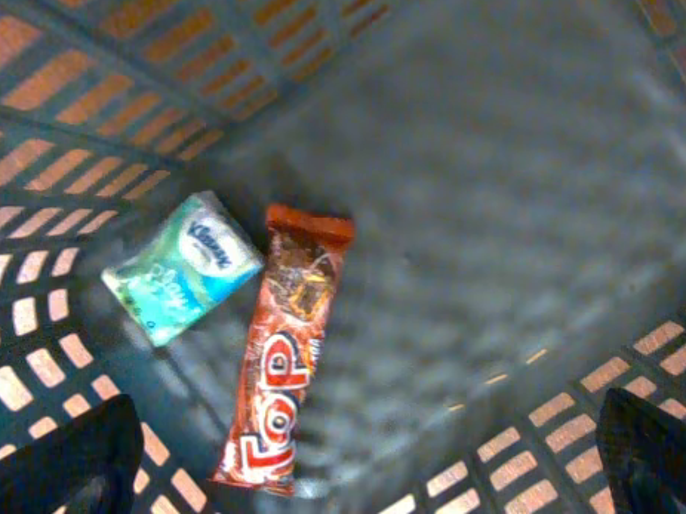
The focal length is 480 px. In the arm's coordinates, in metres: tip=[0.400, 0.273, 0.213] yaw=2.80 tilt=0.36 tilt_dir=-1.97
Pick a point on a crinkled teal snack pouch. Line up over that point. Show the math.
Crinkled teal snack pouch: at (199, 259)
Where the gripper would land: (364, 272)
Offset right in the picture: about -0.088 m
Offset up in the picture: about 0.010 m
Picture right, in the arm's axes = (cos(yaw), sin(yaw)) = (cos(2.80), sin(2.80)) = (-0.942, 0.335)
Picture up, in the arm's axes = (-sin(yaw), cos(yaw)) = (-0.335, -0.942)
Move = offset right * picture right + offset up * picture up = -0.088 * (-0.942, 0.335) + 0.010 * (-0.335, -0.942) = (0.080, -0.039) m
Goal = tip + move = (0.400, 0.273) + (0.080, -0.039) = (0.480, 0.234) m
Distance to move = sqrt(0.080^2 + (-0.039)^2) = 0.089 m
Lined up already (within 0.02 m)? 0.089 >= 0.02, so no
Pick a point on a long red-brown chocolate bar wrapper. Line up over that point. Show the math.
Long red-brown chocolate bar wrapper: at (310, 239)
Where the gripper would land: (364, 272)
Offset right in the picture: about -0.030 m
Offset up in the picture: about 0.021 m
Picture right, in the arm's axes = (cos(yaw), sin(yaw)) = (cos(2.80), sin(2.80)) = (-0.942, 0.335)
Picture up, in the arm's axes = (-sin(yaw), cos(yaw)) = (-0.335, -0.942)
Move = offset right * picture right + offset up * picture up = -0.030 * (-0.942, 0.335) + 0.021 * (-0.335, -0.942) = (0.021, -0.030) m
Goal = tip + move = (0.400, 0.273) + (0.021, -0.030) = (0.421, 0.243) m
Distance to move = sqrt(0.021^2 + (-0.030)^2) = 0.037 m
Lined up already (within 0.02 m)? 0.037 >= 0.02, so no
